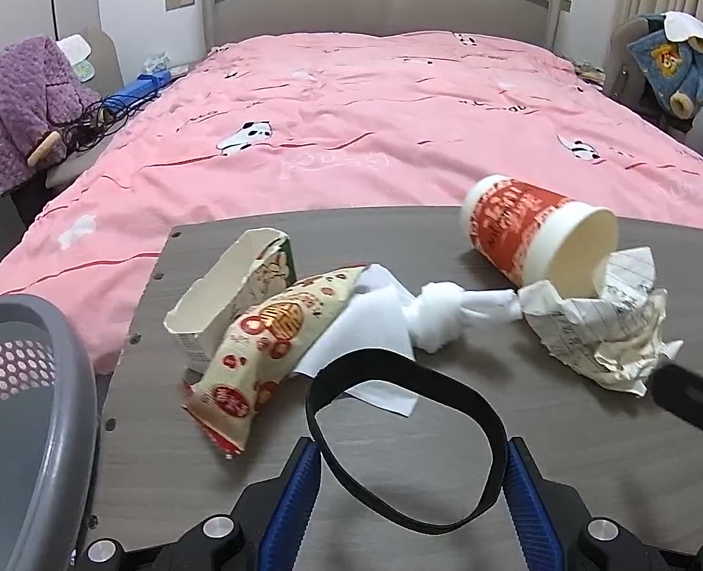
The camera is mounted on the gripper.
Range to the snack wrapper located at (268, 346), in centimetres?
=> 16.8 centimetres
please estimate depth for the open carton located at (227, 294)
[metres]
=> 0.196 metres
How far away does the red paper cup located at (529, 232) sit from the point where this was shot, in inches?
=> 7.9 inches
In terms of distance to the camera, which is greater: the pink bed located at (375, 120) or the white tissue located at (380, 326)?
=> The pink bed
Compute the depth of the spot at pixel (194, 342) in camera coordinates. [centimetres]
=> 17.8 centimetres
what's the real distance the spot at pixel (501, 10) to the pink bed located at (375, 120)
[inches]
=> 71.4 inches
